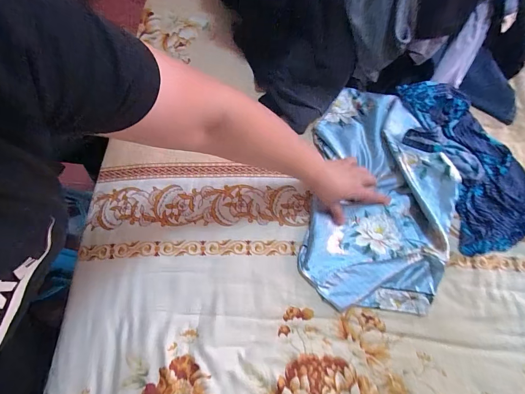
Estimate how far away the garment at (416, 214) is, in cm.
53.3
